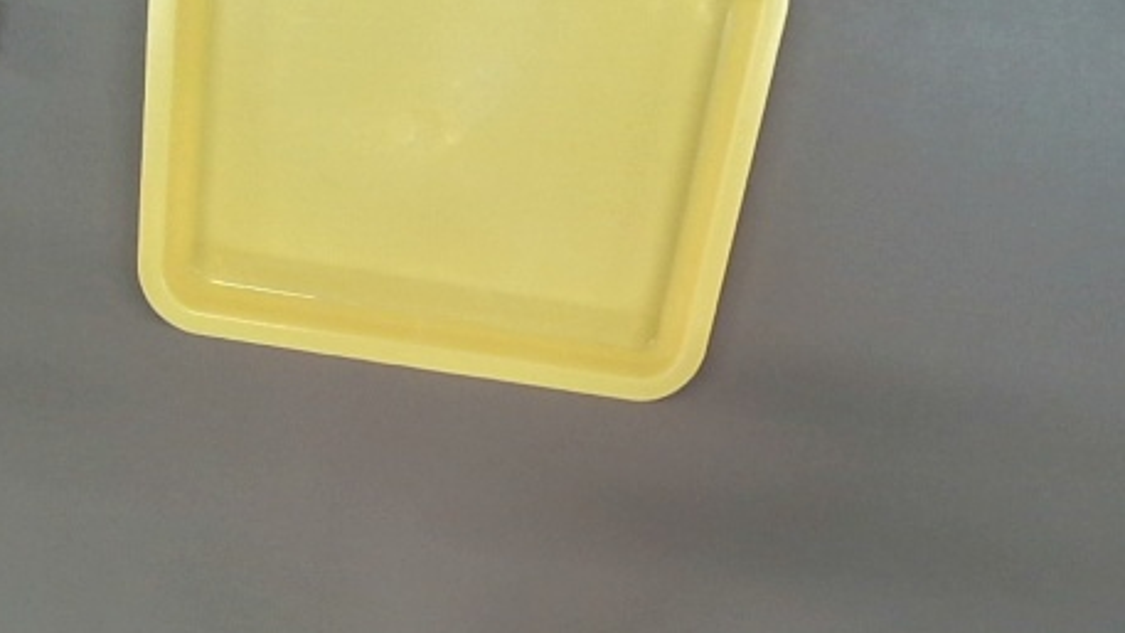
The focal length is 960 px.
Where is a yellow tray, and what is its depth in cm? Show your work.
Position in the image: (454, 107)
Endpoints: (148, 70), (744, 177)
Apparent size = √((744 − 148)² + (177 − 70)²) = 606 px
True size ≈ 32.9 cm
Distance from the camera = focal length × true size / apparent size = 960 × 32.9 / 606 = 52.1 cm
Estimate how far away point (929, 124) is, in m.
0.55
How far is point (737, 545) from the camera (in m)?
0.64
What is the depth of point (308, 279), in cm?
57.4
